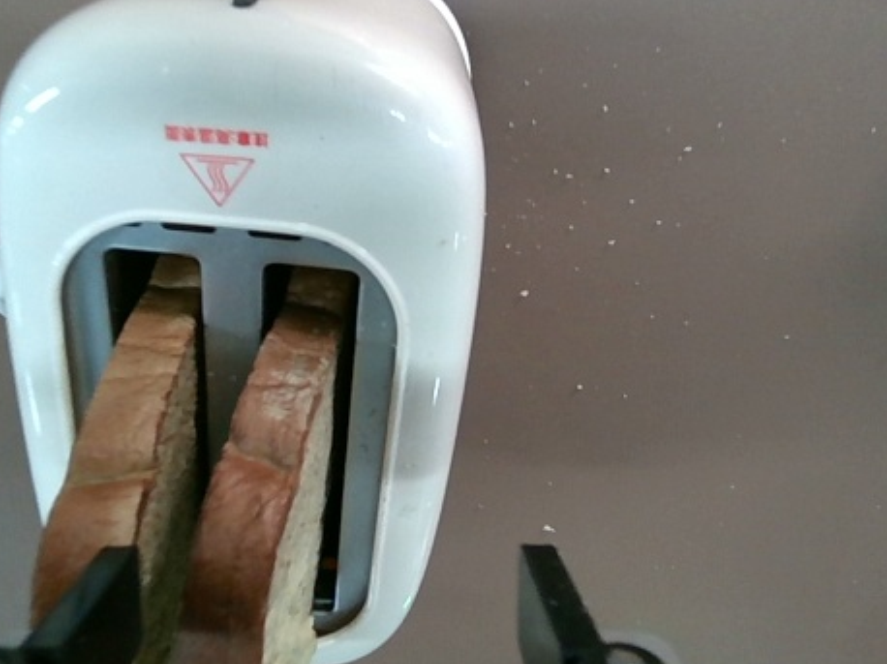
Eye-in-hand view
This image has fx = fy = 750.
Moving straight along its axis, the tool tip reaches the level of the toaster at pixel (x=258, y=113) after 0.011 meters.
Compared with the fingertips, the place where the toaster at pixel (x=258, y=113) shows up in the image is higher.
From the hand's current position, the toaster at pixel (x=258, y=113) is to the left.
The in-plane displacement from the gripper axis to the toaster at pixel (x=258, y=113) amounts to 0.016 meters left and 0.100 meters up.
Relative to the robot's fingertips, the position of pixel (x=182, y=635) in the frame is lower.
